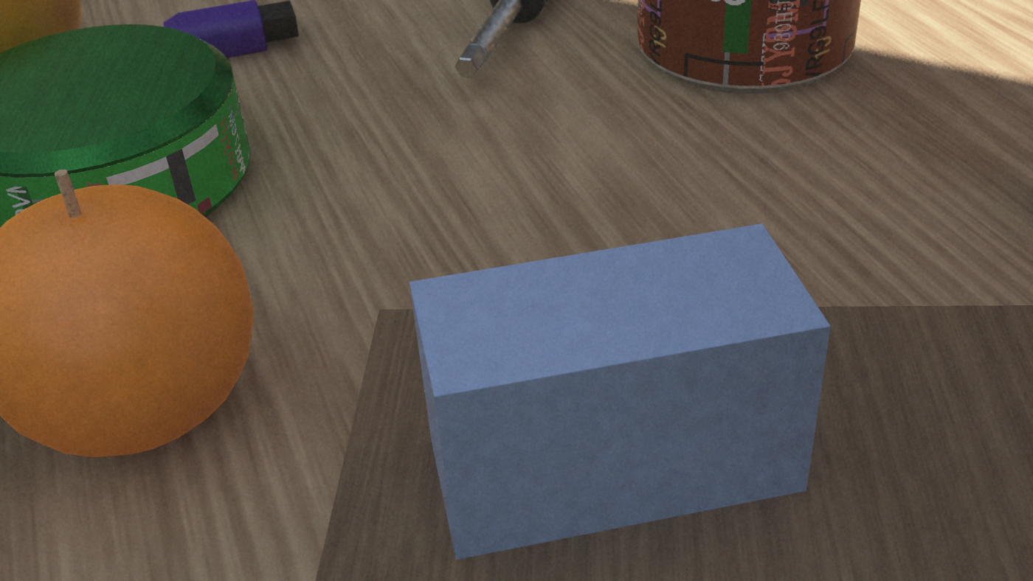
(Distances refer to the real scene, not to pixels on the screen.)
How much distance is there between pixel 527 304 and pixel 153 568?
94 millimetres

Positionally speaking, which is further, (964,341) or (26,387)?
(964,341)

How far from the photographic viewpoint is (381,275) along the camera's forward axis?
31.0 centimetres

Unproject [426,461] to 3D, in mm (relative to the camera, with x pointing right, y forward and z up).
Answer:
(-20, 254, -38)

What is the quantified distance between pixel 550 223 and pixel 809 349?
0.399 feet

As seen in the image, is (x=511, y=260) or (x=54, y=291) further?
(x=511, y=260)

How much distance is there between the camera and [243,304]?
0.252m

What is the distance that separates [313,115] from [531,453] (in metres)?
0.198

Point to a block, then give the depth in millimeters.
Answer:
[618,386], 213 millimeters

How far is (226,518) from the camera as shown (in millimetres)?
245

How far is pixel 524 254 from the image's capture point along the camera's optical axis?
314 millimetres

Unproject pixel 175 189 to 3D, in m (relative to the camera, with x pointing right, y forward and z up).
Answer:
(-0.094, 0.319, 0.028)

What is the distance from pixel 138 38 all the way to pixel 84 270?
0.148 metres

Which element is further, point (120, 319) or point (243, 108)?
point (243, 108)

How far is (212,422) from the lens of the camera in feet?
0.882

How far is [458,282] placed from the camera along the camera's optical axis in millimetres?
231

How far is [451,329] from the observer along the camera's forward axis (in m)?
0.219

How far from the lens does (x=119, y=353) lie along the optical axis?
0.228 meters
